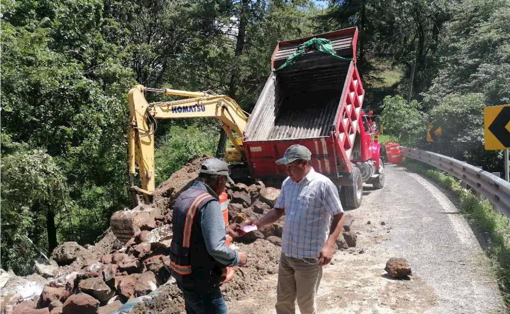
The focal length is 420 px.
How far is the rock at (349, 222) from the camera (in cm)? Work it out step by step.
Edge pixels: (349, 214), (346, 231)
Physical size ~ 28.3 cm
Size in pixels = sqrt((349 - 346)**2 + (231 - 214)**2) = 17 px
Depth = focal length * physical size / size in pixels = 420 * 28.3 / 17 = 699.2 cm
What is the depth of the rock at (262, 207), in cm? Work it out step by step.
Edge pixels: (252, 204), (269, 210)
Physical size ~ 31.8 cm
Size in pixels = sqrt((269 - 252)**2 + (210 - 204)**2) = 18 px
Depth = focal length * physical size / size in pixels = 420 * 31.8 / 18 = 742.0 cm
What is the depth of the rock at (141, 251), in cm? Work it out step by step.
Edge pixels: (133, 253), (150, 244)
Physical size ~ 28.1 cm
Size in pixels = sqrt((150 - 133)**2 + (253 - 244)**2) = 19 px
Depth = focal length * physical size / size in pixels = 420 * 28.1 / 19 = 621.2 cm
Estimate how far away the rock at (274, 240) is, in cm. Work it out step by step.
Edge pixels: (266, 238), (281, 244)
Physical size ~ 24.6 cm
Size in pixels = sqrt((281 - 266)**2 + (244 - 238)**2) = 16 px
Depth = focal length * physical size / size in pixels = 420 * 24.6 / 16 = 645.8 cm
